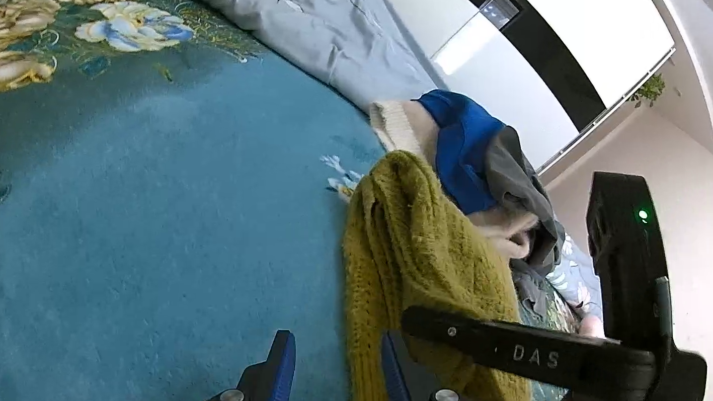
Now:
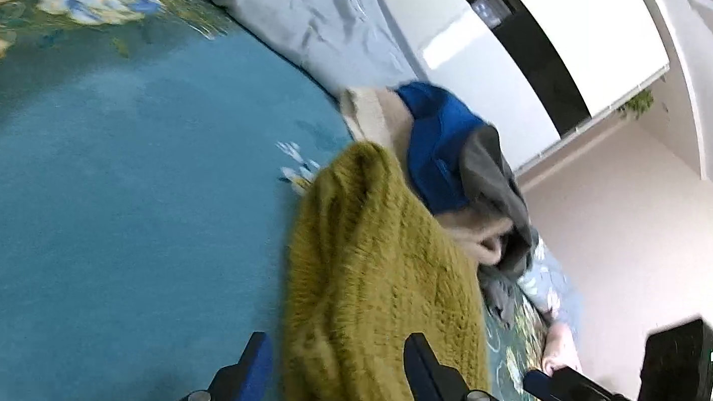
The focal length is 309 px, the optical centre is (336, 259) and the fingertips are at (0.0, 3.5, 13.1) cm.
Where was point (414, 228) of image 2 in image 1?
[449, 226]
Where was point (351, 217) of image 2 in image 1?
[394, 218]
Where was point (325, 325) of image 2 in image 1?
[381, 311]
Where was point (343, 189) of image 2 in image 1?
[384, 194]
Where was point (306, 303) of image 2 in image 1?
[363, 292]
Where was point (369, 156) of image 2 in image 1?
[403, 163]
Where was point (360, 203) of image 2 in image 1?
[400, 206]
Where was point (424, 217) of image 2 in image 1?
[457, 215]
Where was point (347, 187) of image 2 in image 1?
[387, 193]
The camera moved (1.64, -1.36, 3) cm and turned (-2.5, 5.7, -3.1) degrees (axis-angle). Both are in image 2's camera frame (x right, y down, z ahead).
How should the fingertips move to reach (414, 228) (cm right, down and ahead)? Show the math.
Match in image 1: (449, 226)
Lens distortion: too large to triangulate
Depth by eye ≈ 26.9 cm
Right of the camera ≈ 7.0 cm
Down from the camera ≈ -2.7 cm
Offset = (right, down, depth) - fingertips = (7.0, -2.7, 26.9) - (0.0, 3.5, 13.1) = (7.0, -6.2, 13.8) cm
Is that point where the fingertips would close? no
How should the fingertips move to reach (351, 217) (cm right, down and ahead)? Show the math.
Match in image 1: (394, 218)
Lens distortion: too large to triangulate
Depth by eye ≈ 25.4 cm
Right of the camera = (x - centre x) * depth / focal length = (351 - 336) * 25.4 / 309 = 1.2 cm
Down from the camera = (y - centre y) * depth / focal length = (217 - 259) * 25.4 / 309 = -3.5 cm
Offset = (right, down, depth) - fingertips = (1.2, -3.5, 25.4) - (0.0, 3.5, 13.1) = (1.2, -7.0, 12.3) cm
Is that point where the fingertips would close? no
